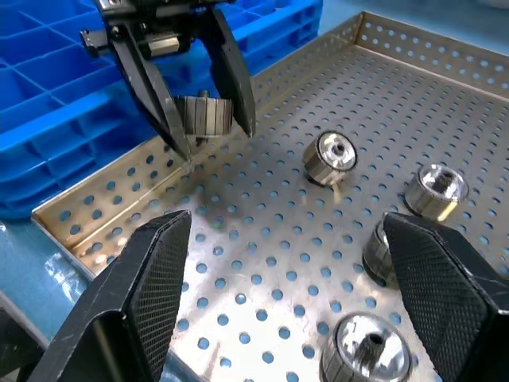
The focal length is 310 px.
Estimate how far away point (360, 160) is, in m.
0.260
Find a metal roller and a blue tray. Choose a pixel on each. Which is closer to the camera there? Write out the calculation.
Metal roller: pixel (329, 158), depth ≈ 22.2 cm
Blue tray: pixel (69, 115), depth ≈ 17.5 cm
Comparison: 17.5 < 22.2
Answer: blue tray
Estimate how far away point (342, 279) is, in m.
0.192
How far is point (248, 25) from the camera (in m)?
0.275
